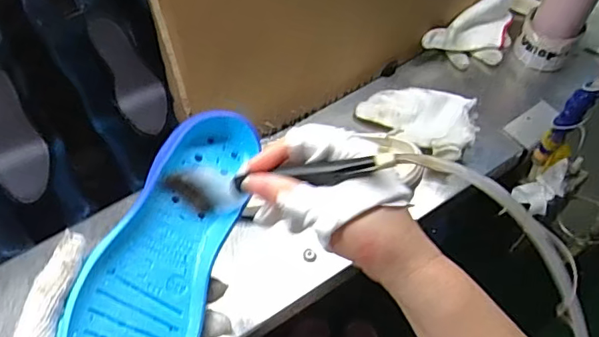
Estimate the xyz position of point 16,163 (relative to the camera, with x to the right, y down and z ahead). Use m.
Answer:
(-0.395, -0.008, 0.711)

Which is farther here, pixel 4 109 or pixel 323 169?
pixel 4 109

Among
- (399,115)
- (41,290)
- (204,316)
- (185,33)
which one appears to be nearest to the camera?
(41,290)

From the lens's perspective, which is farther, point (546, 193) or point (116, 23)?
point (116, 23)

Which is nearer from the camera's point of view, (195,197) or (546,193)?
(195,197)

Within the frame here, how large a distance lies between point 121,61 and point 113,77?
36 mm

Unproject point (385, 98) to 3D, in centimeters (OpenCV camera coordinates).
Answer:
(12.2, -10.0, 75.3)

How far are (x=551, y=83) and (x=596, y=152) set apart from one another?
27.6 cm

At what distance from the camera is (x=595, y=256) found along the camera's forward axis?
0.910 m

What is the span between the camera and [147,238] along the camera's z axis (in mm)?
357

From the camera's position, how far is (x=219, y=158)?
0.405 metres

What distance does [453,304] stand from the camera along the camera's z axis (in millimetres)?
312

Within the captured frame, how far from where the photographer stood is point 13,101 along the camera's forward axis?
2.475 ft

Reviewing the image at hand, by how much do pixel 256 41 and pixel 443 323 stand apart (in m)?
0.406

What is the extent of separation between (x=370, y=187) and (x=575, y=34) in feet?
1.991

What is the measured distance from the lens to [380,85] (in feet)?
2.616

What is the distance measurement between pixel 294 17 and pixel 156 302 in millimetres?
396

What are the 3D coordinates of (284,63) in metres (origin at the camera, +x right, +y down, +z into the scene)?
(-0.020, -0.135, 0.670)

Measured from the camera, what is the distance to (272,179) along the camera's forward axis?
335mm

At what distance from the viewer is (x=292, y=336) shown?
1231 mm

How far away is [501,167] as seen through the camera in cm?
73.0

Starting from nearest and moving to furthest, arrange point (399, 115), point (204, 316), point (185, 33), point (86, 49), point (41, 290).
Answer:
1. point (41, 290)
2. point (204, 316)
3. point (185, 33)
4. point (399, 115)
5. point (86, 49)

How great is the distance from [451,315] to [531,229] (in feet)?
0.223
